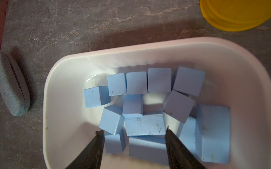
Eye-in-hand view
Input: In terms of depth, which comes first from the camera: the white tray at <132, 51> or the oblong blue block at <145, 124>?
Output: The white tray
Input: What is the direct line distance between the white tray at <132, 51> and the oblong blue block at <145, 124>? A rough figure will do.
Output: 0.10 m
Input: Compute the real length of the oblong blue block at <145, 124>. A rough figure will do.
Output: 0.06 m
